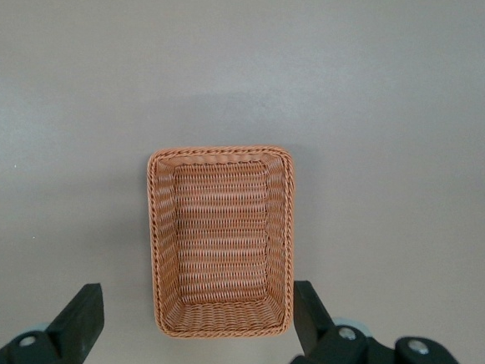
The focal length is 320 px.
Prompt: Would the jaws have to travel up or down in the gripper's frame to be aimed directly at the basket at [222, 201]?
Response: down

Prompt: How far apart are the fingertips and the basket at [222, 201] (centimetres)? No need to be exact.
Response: around 44 cm

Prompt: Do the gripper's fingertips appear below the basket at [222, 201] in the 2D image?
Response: yes

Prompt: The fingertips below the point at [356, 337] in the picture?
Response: no

